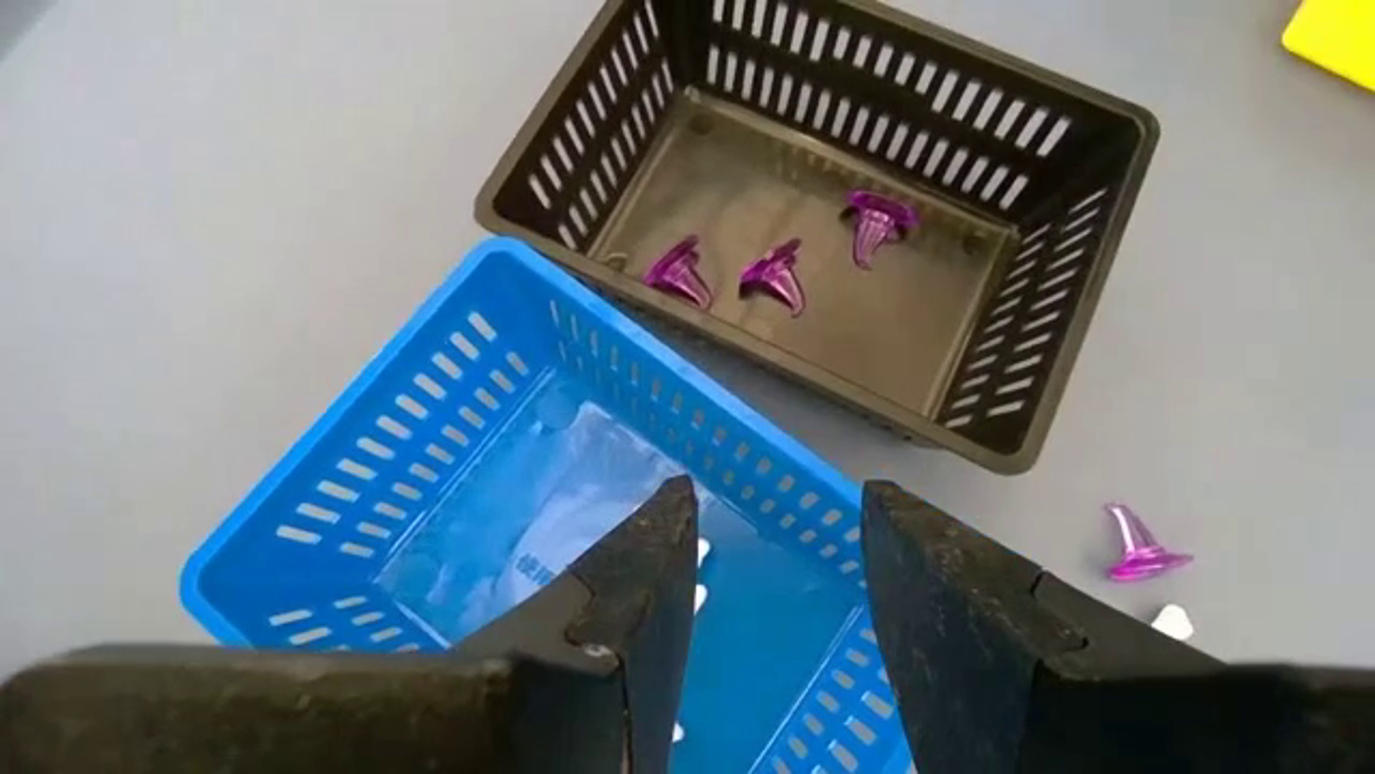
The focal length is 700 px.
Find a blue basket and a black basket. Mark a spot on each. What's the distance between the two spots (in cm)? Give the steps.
Blue basket: at (368, 517), depth ≈ 19.6 cm
Black basket: at (645, 127), depth ≈ 23.8 cm
Offset across the image ≈ 14.7 cm
Depth offset = 23.8 - 19.6 = 4.2 cm
Straight-line distance = √(offset across the image² + depth offset²) = √(14.7² + 4.2²) = 15.3 cm
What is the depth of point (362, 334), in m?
0.23
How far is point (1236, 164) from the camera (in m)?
0.25
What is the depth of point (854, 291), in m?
0.23
